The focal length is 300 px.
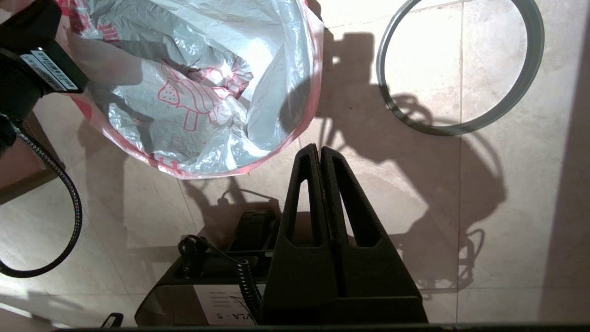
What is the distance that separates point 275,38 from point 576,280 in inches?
31.05

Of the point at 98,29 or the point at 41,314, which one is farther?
the point at 41,314

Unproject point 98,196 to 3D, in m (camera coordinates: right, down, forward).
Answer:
(-0.510, 0.076, 0.762)

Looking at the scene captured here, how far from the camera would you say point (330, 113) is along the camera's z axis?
0.568 meters

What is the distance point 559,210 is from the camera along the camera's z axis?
1.875ft

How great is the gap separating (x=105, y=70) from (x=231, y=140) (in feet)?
0.548

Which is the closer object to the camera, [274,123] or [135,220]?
[274,123]

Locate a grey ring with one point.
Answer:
(456, 69)

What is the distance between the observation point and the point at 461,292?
692 millimetres

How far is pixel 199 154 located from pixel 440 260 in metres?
0.585

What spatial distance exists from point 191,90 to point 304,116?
183mm

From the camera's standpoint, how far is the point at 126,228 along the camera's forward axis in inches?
31.34

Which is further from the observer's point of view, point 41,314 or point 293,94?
point 41,314

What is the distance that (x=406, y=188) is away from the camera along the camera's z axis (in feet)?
1.991

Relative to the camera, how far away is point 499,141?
53.7 centimetres

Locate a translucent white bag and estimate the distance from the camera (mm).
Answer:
(193, 87), 407 mm

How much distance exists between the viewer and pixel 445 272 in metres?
0.678

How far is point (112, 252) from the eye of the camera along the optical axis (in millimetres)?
851

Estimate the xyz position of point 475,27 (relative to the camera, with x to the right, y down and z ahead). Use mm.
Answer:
(287, -223, 467)
